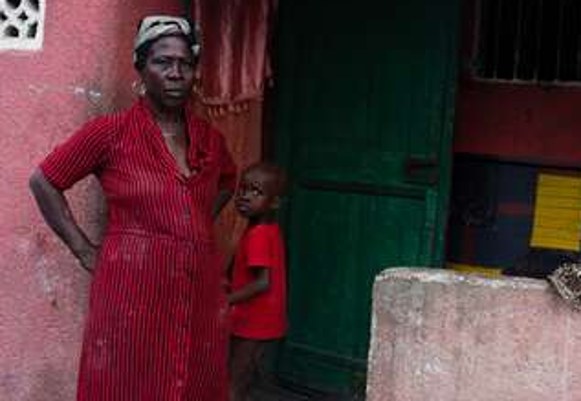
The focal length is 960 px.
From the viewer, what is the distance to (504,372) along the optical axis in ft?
11.0

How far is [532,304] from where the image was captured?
329 cm

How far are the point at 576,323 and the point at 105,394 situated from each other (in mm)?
1647

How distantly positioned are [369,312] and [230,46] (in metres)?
1.62

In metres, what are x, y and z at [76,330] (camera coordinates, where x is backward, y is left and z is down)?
(-4.10, 0.92, 0.55)

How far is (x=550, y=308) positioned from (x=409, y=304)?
482 millimetres

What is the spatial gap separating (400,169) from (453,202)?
0.45 m

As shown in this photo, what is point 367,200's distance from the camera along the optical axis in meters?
5.27

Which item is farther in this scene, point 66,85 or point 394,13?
point 394,13

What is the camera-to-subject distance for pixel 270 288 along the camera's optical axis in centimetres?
404

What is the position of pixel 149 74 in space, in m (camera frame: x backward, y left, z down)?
(-3.48, 0.51, -0.46)

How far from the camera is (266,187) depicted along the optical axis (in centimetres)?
397

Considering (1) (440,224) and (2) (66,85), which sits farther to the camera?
(1) (440,224)

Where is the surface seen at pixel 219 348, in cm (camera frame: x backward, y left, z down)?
(-358, 27, 55)

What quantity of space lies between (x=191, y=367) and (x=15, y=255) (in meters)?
1.21

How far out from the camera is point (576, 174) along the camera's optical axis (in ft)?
16.9

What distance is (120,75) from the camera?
4.04 meters

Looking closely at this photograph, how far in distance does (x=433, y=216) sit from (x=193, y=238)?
1.91m

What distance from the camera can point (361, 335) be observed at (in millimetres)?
5294

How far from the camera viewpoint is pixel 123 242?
3469 millimetres

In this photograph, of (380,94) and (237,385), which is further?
(380,94)
